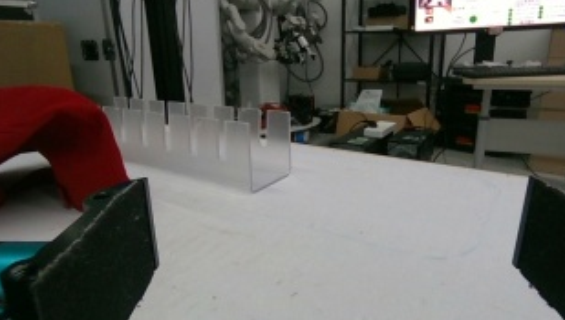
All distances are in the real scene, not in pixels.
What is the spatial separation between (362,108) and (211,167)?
2.633 metres

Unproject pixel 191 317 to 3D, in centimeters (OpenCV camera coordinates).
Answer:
(-4.8, 8.2, 20.5)

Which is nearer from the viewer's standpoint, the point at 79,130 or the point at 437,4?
the point at 79,130

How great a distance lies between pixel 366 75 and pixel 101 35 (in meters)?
2.016

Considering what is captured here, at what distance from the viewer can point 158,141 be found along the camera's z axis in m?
0.434

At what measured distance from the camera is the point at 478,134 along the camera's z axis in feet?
5.788

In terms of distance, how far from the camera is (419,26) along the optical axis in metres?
1.723

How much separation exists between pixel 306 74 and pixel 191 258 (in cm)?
352.8

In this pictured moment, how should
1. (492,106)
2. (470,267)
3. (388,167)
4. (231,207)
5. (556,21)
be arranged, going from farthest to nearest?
1. (492,106)
2. (556,21)
3. (388,167)
4. (231,207)
5. (470,267)

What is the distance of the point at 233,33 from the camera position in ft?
9.782

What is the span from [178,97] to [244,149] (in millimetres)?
1169

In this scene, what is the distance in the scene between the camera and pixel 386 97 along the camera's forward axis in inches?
133.92

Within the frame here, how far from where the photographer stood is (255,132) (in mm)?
428

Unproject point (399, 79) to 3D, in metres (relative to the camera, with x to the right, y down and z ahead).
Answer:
(0.921, -0.630, 3.133)

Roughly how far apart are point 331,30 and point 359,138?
1.970 m

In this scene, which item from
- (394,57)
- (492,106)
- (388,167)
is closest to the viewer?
(388,167)

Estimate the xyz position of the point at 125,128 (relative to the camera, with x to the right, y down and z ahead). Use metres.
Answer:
(-0.181, -0.036, 0.465)

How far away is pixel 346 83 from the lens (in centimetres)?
362.6

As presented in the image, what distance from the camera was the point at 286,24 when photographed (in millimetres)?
3234

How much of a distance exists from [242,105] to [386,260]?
322.0 cm

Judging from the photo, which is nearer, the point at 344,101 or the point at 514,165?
the point at 514,165

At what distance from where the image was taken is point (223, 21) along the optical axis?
2.965 m

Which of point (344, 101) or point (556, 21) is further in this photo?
point (344, 101)
